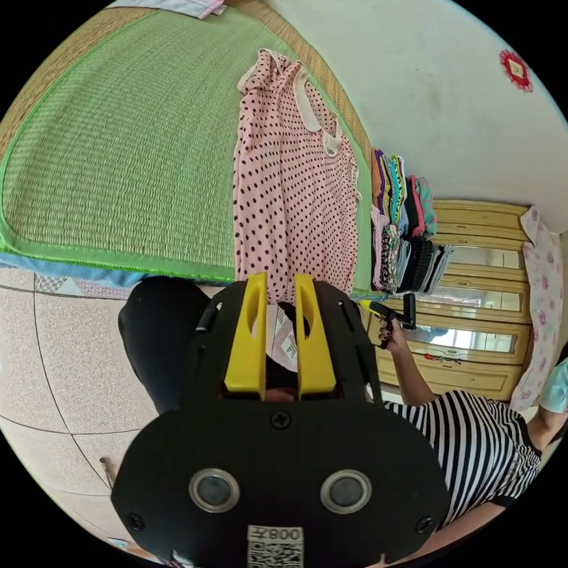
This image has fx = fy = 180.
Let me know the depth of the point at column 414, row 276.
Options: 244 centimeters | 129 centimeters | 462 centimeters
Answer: 129 centimeters
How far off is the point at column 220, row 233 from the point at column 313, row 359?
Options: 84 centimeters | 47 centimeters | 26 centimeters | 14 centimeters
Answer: 26 centimeters
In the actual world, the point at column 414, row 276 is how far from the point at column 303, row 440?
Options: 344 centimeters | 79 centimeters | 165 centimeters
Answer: 165 centimeters
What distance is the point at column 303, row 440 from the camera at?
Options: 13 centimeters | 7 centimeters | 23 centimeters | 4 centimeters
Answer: 4 centimeters
